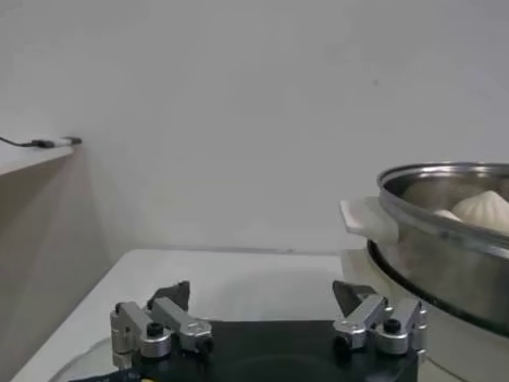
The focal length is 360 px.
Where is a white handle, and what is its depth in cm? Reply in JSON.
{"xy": [369, 223], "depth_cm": 32.5}
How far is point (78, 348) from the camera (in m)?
0.46
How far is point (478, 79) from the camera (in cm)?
58.4
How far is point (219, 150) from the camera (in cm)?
67.0
